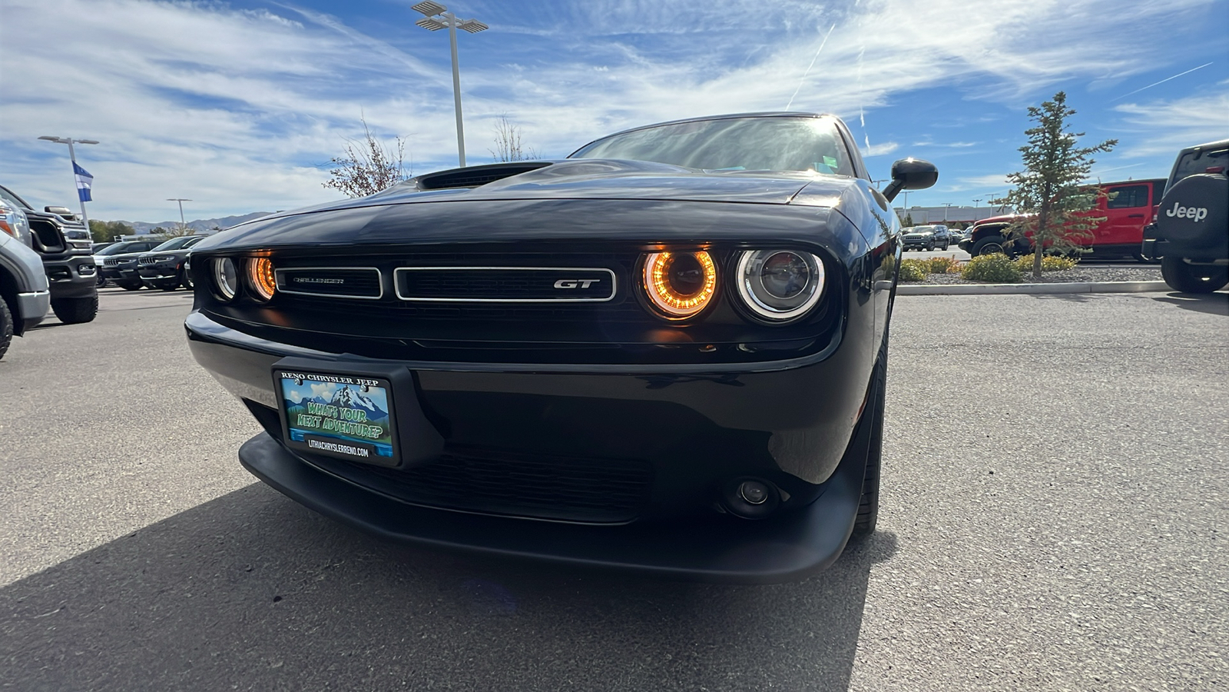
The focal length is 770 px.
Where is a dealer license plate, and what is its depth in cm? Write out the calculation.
Location: (338, 415)
Opposite edges: (276, 389), (396, 440)
Apparent size = sqrt((396 - 276)^2 + (440 - 389)^2) = 130 px
True size: about 32.0 cm
Depth = focal length * true size / apparent size = 770 * 32.0 / 130 = 189.5 cm
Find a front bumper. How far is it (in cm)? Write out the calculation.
Location: (594, 430)
Opposite edges: (196, 356), (859, 479)
Apparent size = sqrt((859 - 196)^2 + (479 - 356)^2) = 674 px
True size: about 155.6 cm
Depth = focal length * true size / apparent size = 770 * 155.6 / 674 = 177.8 cm
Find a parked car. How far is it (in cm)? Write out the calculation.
Location: (579, 347)
Opposite edges: (198, 360), (886, 335)
Apparent size = sqrt((886 - 198)^2 + (360 - 335)^2) = 688 px
True size: about 164.1 cm
Depth = focal length * true size / apparent size = 770 * 164.1 / 688 = 183.7 cm
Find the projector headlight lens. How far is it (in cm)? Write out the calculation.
Location: (780, 282)
Opposite edges: (739, 280), (823, 287)
Apparent size = sqrt((823 - 739)^2 + (287 - 280)^2) = 84 px
True size: about 18.1 cm
Depth = focal length * true size / apparent size = 770 * 18.1 / 84 = 165.9 cm
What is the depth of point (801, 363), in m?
1.608
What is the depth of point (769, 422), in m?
1.648
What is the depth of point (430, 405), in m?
1.817
